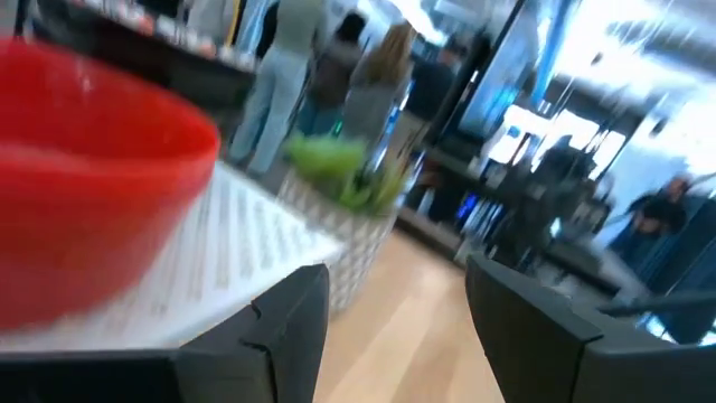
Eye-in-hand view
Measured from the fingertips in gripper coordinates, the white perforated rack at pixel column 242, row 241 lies 7.5 centimetres to the left, 3.0 centimetres down and 8.2 centimetres forward.
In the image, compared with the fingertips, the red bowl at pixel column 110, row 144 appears higher.
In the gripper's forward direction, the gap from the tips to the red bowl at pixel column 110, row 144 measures 5.6 centimetres.
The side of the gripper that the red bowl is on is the left.
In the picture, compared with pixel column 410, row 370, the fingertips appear higher.
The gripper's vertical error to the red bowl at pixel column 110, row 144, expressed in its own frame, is 2.7 centimetres up.
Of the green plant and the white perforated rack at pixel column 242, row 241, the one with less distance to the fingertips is the white perforated rack.
